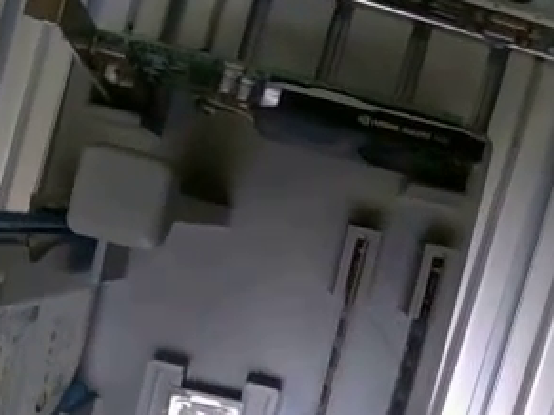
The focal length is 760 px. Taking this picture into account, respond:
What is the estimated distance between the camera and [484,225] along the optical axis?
362 mm

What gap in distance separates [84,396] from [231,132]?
14.6 centimetres

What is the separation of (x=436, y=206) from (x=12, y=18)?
227 millimetres

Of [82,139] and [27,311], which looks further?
[82,139]

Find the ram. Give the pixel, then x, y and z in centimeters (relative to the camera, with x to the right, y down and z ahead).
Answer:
[404,383], at (6.2, 8.6, 35.7)

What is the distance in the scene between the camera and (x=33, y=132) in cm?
38.2

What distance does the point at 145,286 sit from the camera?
0.37 m

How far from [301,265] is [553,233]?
12.4 centimetres

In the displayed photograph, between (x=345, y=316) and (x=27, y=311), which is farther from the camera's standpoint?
(x=345, y=316)

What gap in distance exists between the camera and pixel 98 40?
0.973 ft

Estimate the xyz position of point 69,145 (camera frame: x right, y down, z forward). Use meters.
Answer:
(-0.101, -0.029, 0.376)

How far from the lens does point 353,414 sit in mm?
358

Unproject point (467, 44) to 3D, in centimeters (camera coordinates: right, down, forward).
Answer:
(9.2, -7.8, 36.6)

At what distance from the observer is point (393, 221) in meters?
0.36

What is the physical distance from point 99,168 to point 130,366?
0.16 metres

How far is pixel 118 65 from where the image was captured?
310mm

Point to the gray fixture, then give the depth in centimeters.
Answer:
[263, 288], 36.3 centimeters

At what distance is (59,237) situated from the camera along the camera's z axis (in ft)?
1.03
